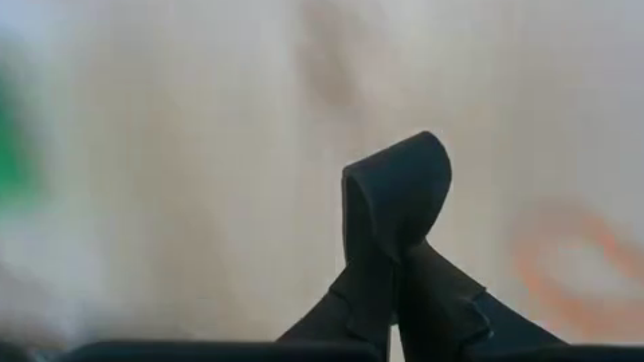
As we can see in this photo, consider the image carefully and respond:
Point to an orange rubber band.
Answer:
(604,274)

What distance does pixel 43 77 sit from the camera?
9.99 inches

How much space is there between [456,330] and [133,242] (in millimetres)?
242

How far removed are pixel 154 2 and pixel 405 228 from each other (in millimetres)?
179

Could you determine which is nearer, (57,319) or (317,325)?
(317,325)

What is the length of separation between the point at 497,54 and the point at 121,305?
0.860ft

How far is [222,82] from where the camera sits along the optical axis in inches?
8.31

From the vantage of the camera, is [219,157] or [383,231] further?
[219,157]

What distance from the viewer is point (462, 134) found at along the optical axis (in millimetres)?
175

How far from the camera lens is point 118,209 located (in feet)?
0.86

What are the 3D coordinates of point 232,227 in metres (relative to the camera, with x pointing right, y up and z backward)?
(-0.047, -0.024, -0.233)

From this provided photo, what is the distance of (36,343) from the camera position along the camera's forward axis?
1.077 feet

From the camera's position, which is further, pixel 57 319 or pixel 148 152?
pixel 57 319

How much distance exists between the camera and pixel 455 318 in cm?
6.4

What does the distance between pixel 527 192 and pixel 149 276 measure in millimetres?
217

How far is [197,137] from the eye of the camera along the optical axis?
0.738 feet

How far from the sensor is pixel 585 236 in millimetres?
167

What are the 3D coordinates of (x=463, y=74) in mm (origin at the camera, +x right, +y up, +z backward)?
(56, 42, -169)
